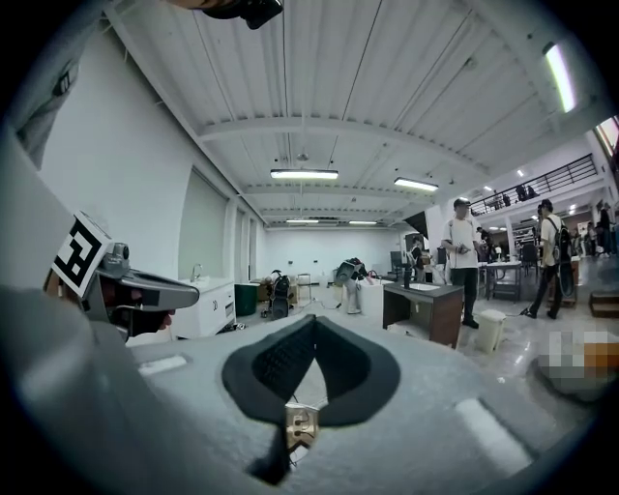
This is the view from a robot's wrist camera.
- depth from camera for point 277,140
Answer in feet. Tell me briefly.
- Roughly 6.8 ft from the viewpoint.
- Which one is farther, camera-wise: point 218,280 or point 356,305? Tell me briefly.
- Point 356,305, by depth.
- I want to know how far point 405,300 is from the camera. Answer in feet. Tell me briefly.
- 5.8 ft.
